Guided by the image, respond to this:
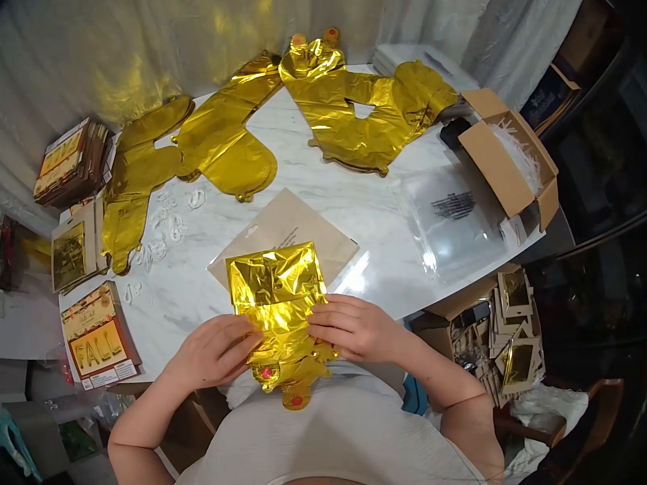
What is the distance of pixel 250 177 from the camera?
0.425 meters

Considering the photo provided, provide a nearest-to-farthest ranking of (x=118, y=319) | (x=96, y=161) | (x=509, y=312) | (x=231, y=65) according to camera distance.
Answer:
1. (x=118, y=319)
2. (x=96, y=161)
3. (x=231, y=65)
4. (x=509, y=312)

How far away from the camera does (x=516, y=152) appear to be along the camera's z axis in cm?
42.8

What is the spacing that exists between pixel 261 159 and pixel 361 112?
240mm

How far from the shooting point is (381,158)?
452 millimetres

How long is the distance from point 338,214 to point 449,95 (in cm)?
37.5

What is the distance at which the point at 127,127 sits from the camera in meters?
0.442

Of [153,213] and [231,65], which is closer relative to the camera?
[153,213]

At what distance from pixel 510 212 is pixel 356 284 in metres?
0.336

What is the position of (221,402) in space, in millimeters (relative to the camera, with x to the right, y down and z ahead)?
(-244, 401, 485)

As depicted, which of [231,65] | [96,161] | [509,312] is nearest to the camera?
[96,161]

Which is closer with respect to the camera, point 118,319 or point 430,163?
point 118,319

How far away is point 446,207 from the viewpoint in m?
0.438

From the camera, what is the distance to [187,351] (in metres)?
0.278

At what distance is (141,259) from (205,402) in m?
0.387

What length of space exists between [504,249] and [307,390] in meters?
0.466

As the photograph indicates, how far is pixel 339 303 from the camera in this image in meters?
0.340

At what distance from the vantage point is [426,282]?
0.397 metres

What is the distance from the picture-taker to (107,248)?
1.157 ft

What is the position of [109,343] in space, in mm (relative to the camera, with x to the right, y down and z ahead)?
(-386, 193, 299)

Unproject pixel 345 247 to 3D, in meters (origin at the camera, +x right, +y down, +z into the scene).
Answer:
(0.036, 0.008, 0.401)

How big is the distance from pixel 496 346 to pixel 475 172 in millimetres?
578
